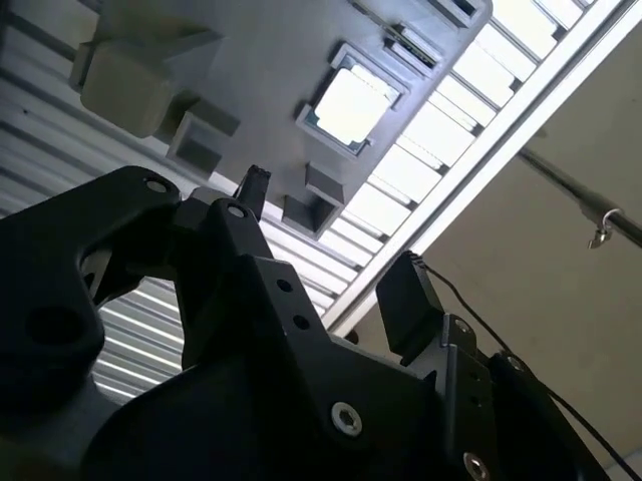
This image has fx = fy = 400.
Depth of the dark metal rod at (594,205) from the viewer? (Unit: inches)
around 18.3 in
